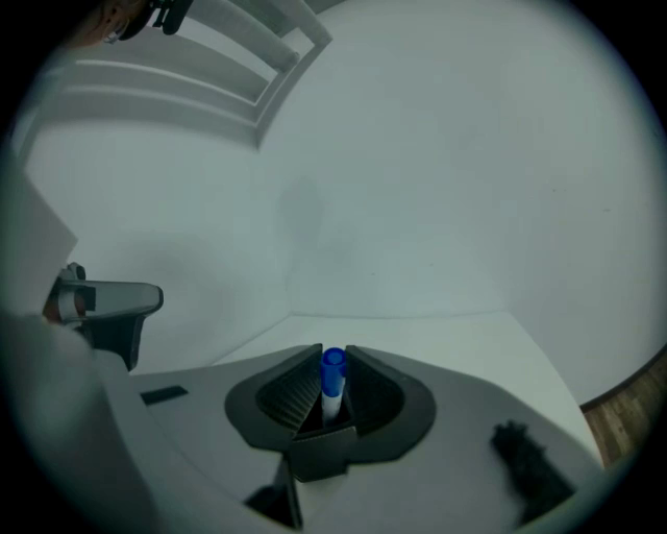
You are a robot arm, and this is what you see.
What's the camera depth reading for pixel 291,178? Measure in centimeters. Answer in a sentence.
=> Pixel 291,178 sits 56.9cm from the camera.
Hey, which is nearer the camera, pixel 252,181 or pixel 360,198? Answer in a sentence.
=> Between pixel 252,181 and pixel 360,198, the one that comes first in depth is pixel 360,198.
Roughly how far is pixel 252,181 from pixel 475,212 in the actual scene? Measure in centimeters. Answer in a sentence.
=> Pixel 475,212 lies at a distance from pixel 252,181 of about 83.3cm.
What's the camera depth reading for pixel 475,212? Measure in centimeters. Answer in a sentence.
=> Seen from the camera, pixel 475,212 lies at a depth of 31.5cm.
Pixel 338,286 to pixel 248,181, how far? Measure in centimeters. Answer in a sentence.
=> Pixel 248,181 lies at a distance from pixel 338,286 of about 59.5cm.
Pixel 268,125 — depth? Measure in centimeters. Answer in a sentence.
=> Pixel 268,125 sits 57.7cm from the camera.
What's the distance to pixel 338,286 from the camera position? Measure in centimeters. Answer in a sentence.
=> The z-distance from the camera to pixel 338,286 is 55.9cm.
